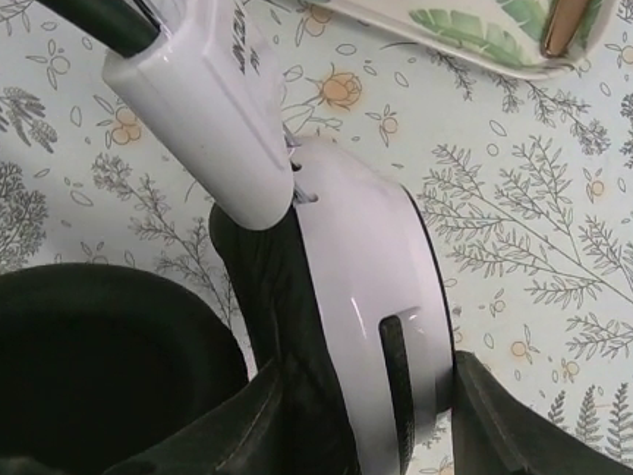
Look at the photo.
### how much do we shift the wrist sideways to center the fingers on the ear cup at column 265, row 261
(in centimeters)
2.4 cm to the left

